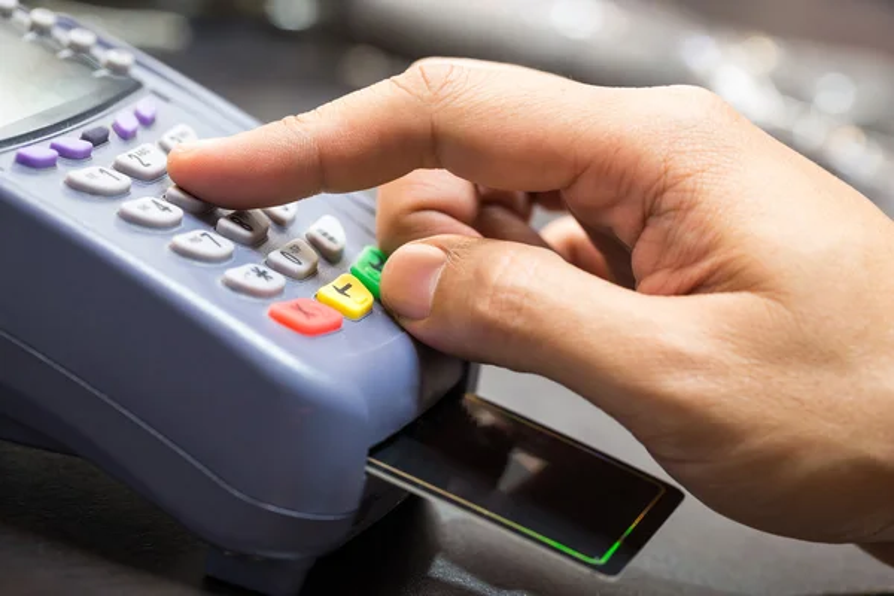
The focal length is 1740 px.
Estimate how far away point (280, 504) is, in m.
0.326
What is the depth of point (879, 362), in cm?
34.3
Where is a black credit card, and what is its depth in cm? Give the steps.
Pixel: (528, 482)
Opposite edges: (394, 437), (659, 526)
Size in the image = sqrt((659 - 394)**2 + (526 - 437)**2) = 280 px
Physical size ~ 5.6 cm
Depth = focal length * physical size / size in the image = 1740 * 5.6 / 280 = 34.8 cm
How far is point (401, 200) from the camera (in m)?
0.401
